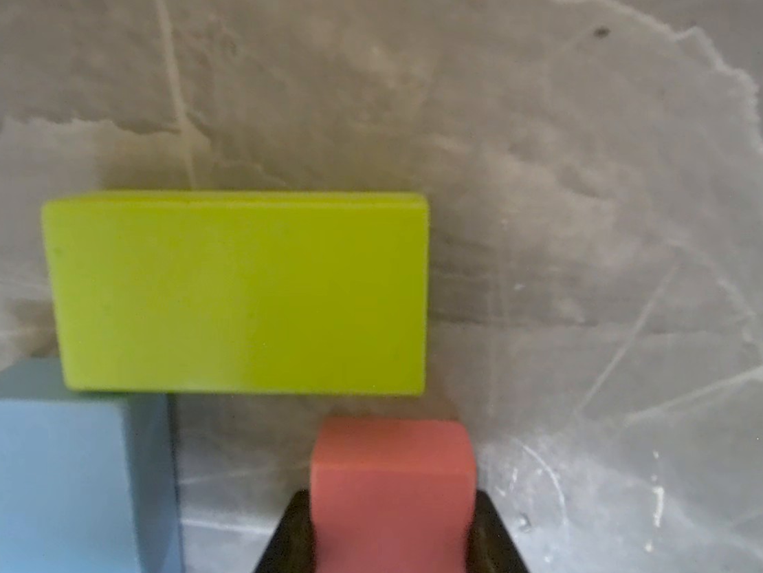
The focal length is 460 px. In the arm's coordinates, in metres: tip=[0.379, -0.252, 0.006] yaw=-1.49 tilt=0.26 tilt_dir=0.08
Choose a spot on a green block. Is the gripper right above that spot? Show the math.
Green block: at (209, 290)
Where the gripper would land: (381, 517)
Gap right in the image ≈ -0.027 m
Gap up in the image ≈ 0.049 m
Image right, in the arm's axes = (cos(yaw), sin(yaw)) = (cos(-1.49), sin(-1.49)) = (0.081, -0.997)
Image up, in the arm's axes = (-sin(yaw), cos(yaw)) = (0.997, 0.081)
Move = gap right × image right + gap up × image up = -0.027 × (0.081, -0.997) + 0.049 × (0.997, 0.081) = (0.047, 0.031) m
Target = tip + move = (0.379, -0.252) + (0.047, 0.031) = (0.426, -0.221) m
Length of the move = √(0.047² + 0.031²) = 0.056 m
Lined up (within 0.02 m)? 0.056 ≥ 0.02, so no
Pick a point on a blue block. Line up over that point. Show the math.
Blue block: at (72, 453)
Where the gripper would land: (381, 517)
Gap right in the image ≈ -0.054 m
Gap up in the image ≈ 0.021 m
Image right, in the arm's axes = (cos(yaw), sin(yaw)) = (cos(-1.49), sin(-1.49)) = (0.081, -0.997)
Image up, in the arm's axes = (-sin(yaw), cos(yaw)) = (0.997, 0.081)
Move = gap right × image right + gap up × image up = -0.054 × (0.081, -0.997) + 0.021 × (0.997, 0.081) = (0.017, 0.056) m
Target = tip + move = (0.379, -0.252) + (0.017, 0.056) = (0.396, -0.196) m
Length of the move = √(0.017² + 0.056²) = 0.059 m
Lined up to begin with (within 0.02 m)? 0.059 ≥ 0.02, so no
